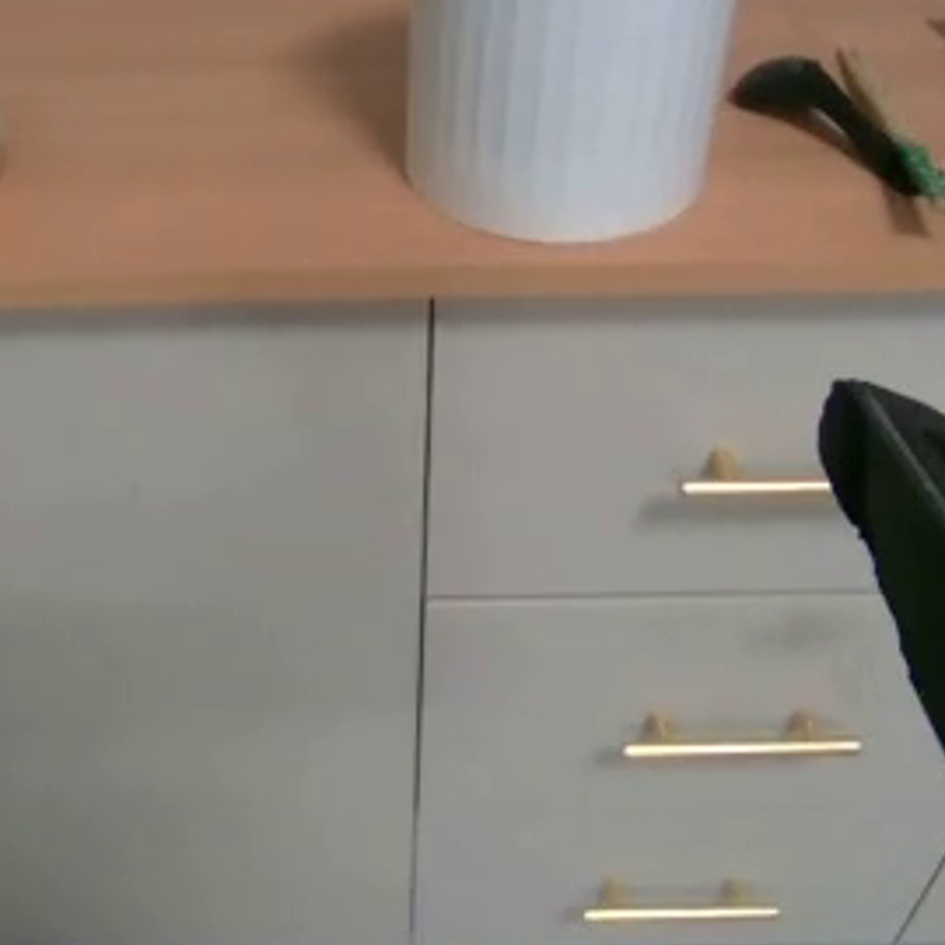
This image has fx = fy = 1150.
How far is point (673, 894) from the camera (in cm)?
84.1
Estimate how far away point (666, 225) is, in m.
0.491
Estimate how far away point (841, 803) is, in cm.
76.6
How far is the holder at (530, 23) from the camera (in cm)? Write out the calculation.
Physical size ~ 12.6 cm
Opposite edges: (409, 20), (728, 30)
Apparent size = sqrt((728 - 409)**2 + (30 - 20)**2) = 319 px
Depth = focal length * physical size / apparent size = 1150 * 12.6 / 319 = 45.4 cm
